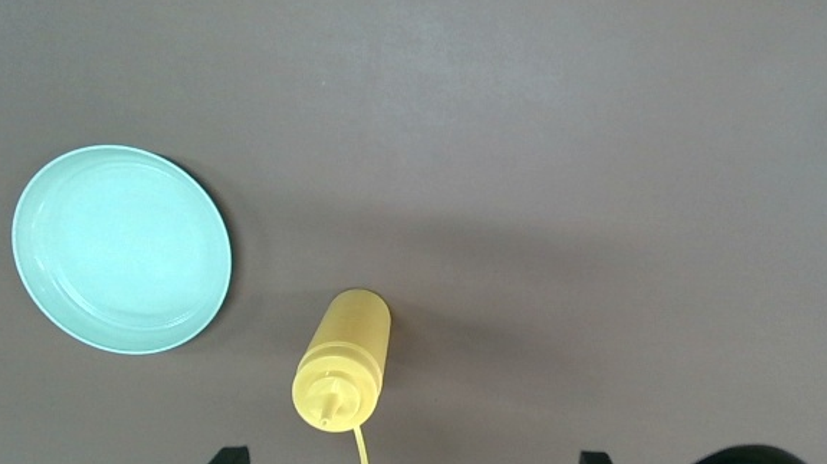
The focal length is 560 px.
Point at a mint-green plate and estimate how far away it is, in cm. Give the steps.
Location: (122, 250)
Edge pixels: (42, 170), (202, 330)
Size in the image = √((202 - 42)² + (330 - 170)²) = 226 px
Physical size ≈ 19.9 cm
Depth = focal length × physical size / size in the image = 560 × 19.9 / 226 = 49.3 cm
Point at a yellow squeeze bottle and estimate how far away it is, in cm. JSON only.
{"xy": [340, 372], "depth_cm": 41.0}
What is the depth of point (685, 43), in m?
0.505
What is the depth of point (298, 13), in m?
0.492
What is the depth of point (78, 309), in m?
0.537
